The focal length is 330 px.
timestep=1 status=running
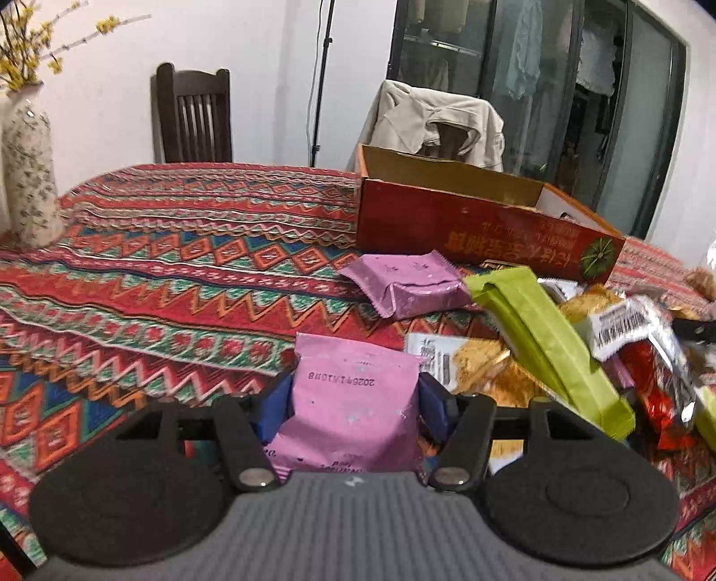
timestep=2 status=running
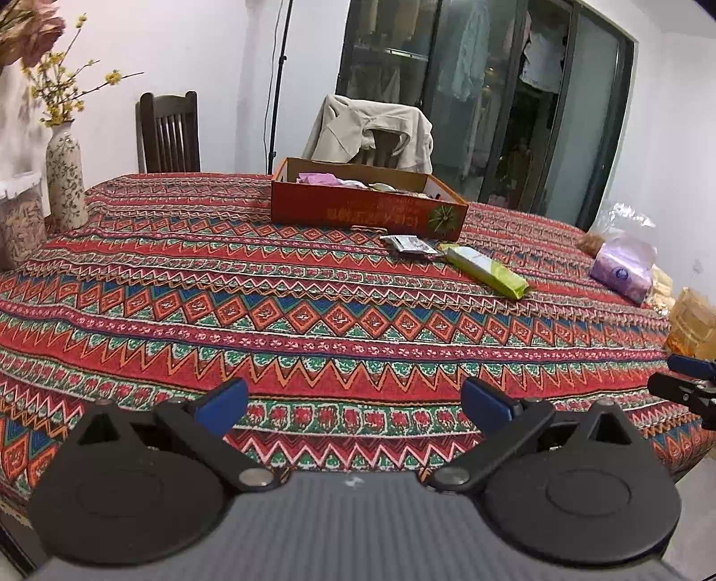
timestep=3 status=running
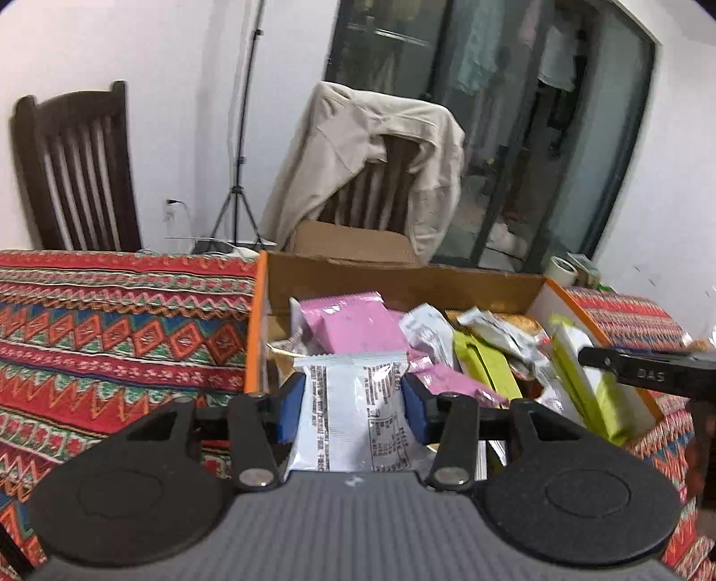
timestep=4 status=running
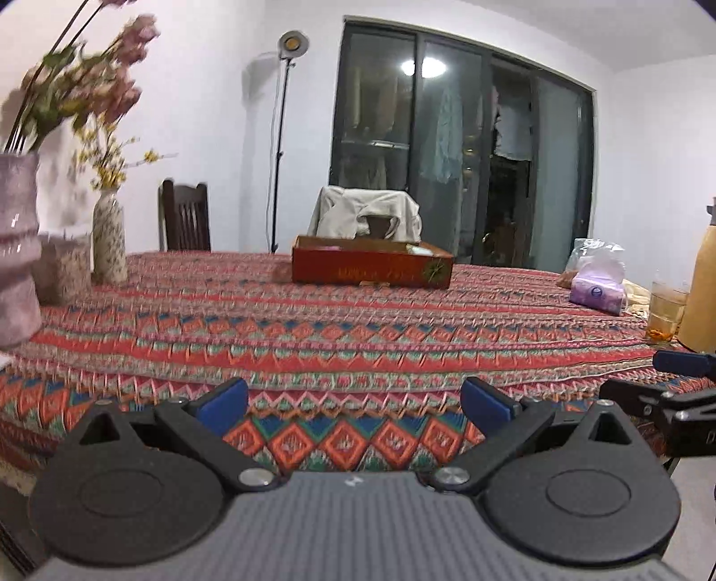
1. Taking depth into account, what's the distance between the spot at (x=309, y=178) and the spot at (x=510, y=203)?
165.9 centimetres.
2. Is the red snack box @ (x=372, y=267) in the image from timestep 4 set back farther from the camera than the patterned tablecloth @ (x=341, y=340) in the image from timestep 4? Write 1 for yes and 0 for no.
1
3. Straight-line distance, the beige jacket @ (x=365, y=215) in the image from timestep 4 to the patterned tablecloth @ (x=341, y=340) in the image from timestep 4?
127.7 centimetres.
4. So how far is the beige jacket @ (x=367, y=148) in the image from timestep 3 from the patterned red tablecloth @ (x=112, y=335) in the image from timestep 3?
88.8 centimetres.
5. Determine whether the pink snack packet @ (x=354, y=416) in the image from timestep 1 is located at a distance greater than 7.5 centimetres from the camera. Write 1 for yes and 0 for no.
1
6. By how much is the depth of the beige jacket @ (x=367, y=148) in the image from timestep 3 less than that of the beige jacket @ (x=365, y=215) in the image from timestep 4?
64.9 centimetres.
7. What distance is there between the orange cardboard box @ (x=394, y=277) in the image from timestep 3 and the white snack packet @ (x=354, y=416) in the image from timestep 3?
20.4 centimetres.
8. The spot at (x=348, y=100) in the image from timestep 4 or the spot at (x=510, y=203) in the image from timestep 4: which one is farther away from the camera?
The spot at (x=510, y=203) in the image from timestep 4.
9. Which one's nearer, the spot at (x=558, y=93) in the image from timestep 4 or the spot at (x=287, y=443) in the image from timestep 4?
The spot at (x=287, y=443) in the image from timestep 4.
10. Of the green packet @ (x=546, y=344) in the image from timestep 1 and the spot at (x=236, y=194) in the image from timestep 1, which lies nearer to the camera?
The green packet @ (x=546, y=344) in the image from timestep 1.
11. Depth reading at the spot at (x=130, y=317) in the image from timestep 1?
19.5 centimetres.
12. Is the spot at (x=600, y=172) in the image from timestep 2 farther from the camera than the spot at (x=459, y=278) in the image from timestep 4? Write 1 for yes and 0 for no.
1
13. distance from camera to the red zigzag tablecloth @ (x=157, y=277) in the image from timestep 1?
23.8 centimetres.
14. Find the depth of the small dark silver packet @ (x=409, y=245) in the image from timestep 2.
49.4 centimetres.
